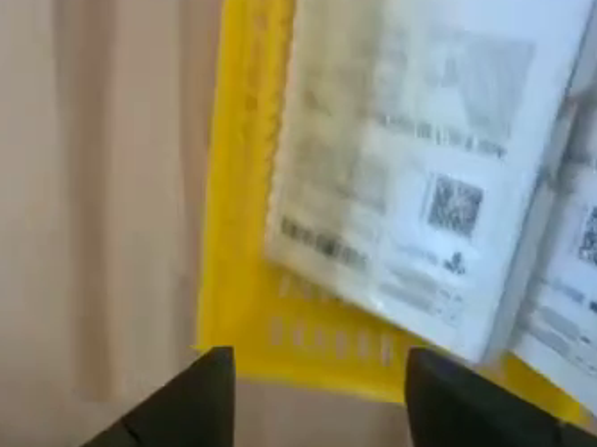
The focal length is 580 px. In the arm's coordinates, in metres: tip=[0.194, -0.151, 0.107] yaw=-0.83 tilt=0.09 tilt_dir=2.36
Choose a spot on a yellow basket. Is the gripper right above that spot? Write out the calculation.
Yellow basket: pixel (251, 158)
Spot straight below the gripper: (325, 249)
Error right in the picture: about -0.022 m
Error up in the picture: about 0.028 m
Picture right, in the arm's axes = (cos(yaw), sin(yaw)) = (cos(-0.83), sin(-0.83)) = (0.675, -0.738)
Picture up, in the arm's axes = (-sin(yaw), cos(yaw)) = (0.738, 0.675)
Move = error right * picture right + error up * picture up = -0.022 * (0.675, -0.738) + 0.028 * (0.738, 0.675) = (0.006, 0.035) m
New position = tip + move = (0.194, -0.151) + (0.006, 0.035) = (0.200, -0.116) m
Length of the move = sqrt(0.006^2 + 0.035^2) = 0.036 m
Lined up (within 0.02 m)? 0.036 >= 0.02, so no
